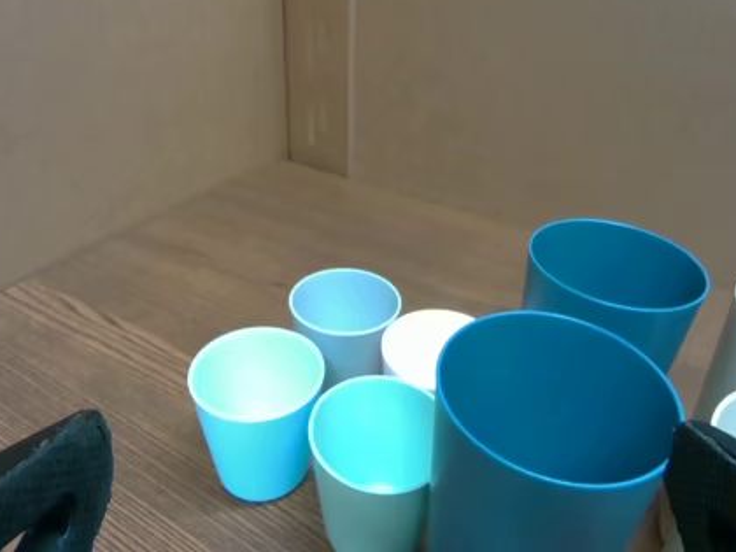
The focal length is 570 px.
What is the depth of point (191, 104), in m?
0.654
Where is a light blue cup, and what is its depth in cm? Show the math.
Pixel: (258, 368)
Edge pixels: (241, 329), (292, 489)
Apparent span = √((292 - 241)² + (489 - 329)²) = 168 px
Real span ≈ 10.1 cm
Depth = focal length × real span / apparent span = 570 × 10.1 / 168 = 34.3 cm
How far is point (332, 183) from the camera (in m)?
0.769
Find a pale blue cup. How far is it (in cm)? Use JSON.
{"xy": [344, 300], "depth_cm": 42.9}
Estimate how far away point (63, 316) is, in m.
0.488
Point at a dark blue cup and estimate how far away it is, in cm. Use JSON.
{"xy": [612, 277], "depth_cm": 34.0}
